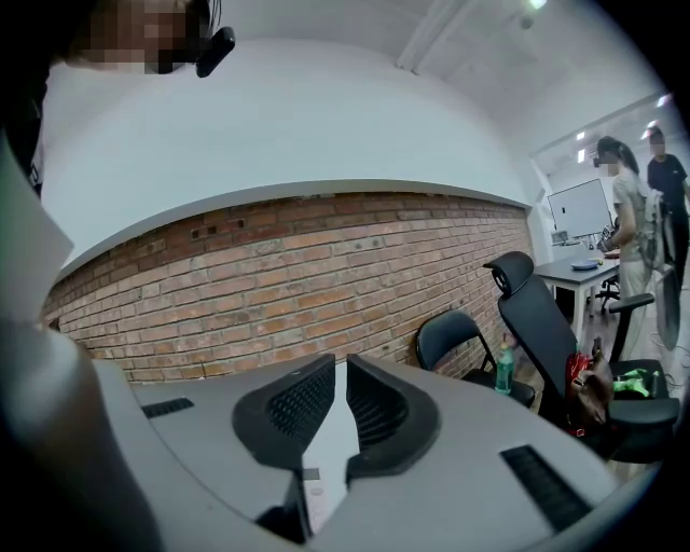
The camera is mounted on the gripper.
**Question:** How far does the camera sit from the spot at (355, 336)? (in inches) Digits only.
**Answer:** 25.5

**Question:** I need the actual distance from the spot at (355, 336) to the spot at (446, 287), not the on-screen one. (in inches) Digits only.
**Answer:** 22.9

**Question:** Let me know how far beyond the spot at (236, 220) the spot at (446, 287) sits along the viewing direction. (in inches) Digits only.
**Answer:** 10.0

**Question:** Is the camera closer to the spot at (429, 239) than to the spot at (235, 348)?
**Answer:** No

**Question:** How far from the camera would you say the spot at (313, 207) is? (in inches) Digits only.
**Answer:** 25.4

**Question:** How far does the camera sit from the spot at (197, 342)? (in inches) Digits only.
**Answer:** 18.7

